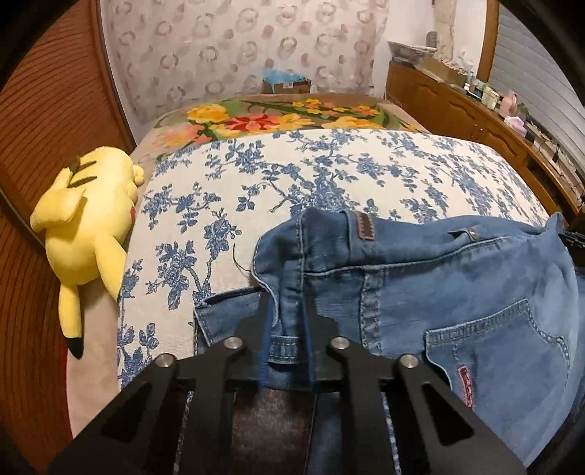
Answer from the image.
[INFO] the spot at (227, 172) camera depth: 8.6in
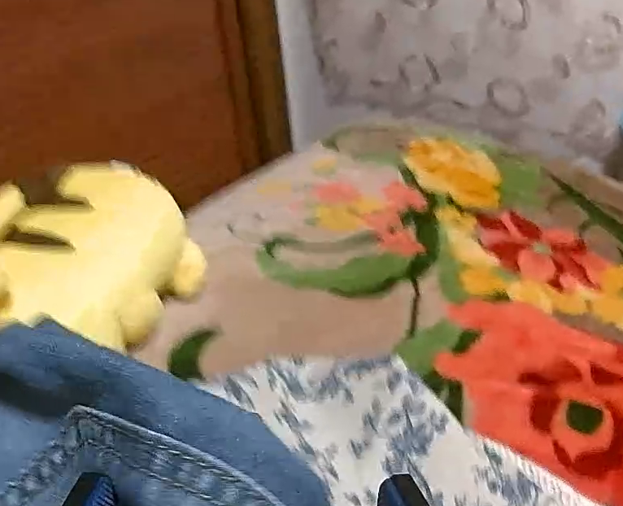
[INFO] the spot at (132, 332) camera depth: 17.9in
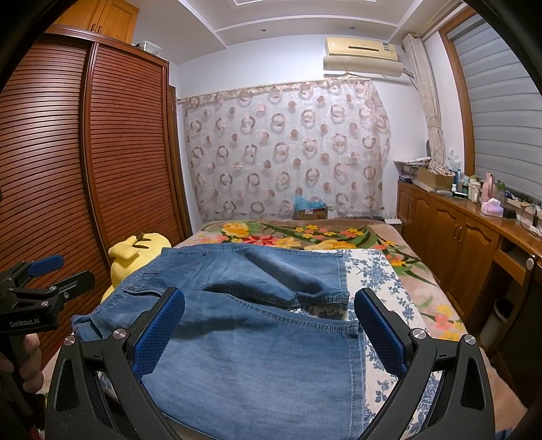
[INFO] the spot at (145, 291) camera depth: 10.0in
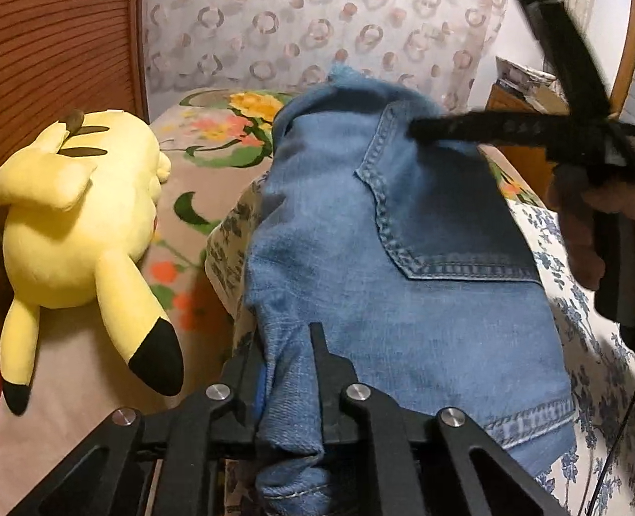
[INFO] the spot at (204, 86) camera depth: 64.2in
